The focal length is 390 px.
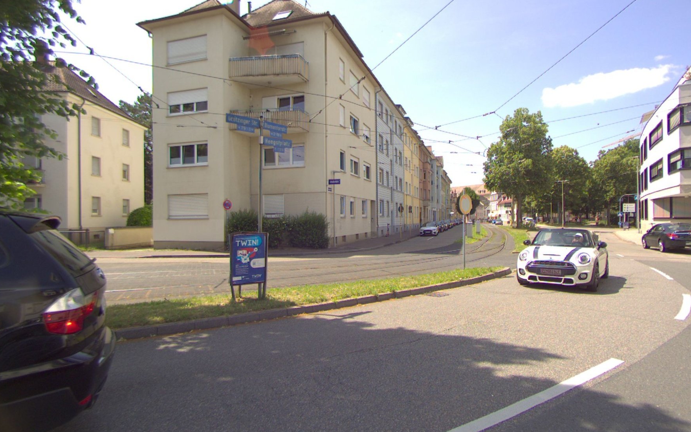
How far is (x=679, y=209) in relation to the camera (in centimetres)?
3229

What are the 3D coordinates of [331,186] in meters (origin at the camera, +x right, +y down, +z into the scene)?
(-0.91, -1.77, 24.67)

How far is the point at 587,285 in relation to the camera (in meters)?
9.18

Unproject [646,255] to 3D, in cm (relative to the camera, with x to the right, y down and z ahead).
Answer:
(1251, 158, 1616)

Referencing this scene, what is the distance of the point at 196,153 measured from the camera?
2636cm

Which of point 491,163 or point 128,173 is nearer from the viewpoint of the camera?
point 128,173

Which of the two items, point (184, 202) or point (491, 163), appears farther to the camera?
point (491, 163)

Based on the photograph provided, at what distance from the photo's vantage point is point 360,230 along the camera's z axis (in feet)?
102

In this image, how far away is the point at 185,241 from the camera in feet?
75.9

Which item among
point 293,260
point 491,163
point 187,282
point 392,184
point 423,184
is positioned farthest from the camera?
point 423,184

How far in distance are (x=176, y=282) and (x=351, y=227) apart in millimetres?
18797

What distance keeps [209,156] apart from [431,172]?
62.6m

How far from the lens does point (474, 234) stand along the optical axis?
33.5 m

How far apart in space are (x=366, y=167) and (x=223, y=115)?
27.6m

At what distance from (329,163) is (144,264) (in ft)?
42.3

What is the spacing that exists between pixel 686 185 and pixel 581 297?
27828 millimetres

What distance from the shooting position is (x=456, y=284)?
944cm

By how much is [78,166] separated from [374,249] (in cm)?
2226

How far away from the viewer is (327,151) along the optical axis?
24234 mm

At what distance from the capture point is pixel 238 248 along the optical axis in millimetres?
6863

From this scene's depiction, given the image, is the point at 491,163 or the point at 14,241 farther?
the point at 491,163

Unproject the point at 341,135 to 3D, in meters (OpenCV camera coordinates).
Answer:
(-0.26, -5.36, 26.93)

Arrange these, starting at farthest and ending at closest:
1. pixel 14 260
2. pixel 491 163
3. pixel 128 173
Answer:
pixel 491 163 → pixel 128 173 → pixel 14 260
